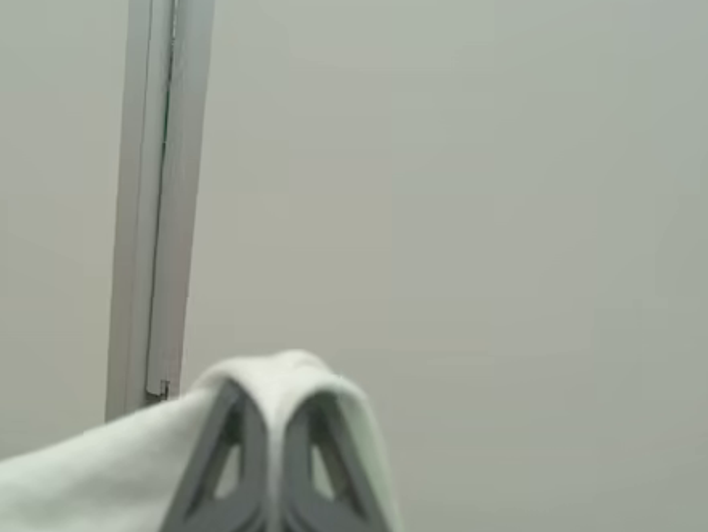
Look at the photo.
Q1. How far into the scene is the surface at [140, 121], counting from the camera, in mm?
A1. 670mm.

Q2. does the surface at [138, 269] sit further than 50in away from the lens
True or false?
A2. False.

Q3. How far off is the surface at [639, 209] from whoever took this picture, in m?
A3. 0.697m.

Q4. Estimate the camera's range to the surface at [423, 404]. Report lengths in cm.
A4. 71.2cm.

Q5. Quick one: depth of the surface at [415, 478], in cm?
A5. 71.8cm.

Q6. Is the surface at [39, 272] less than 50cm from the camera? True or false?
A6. False.

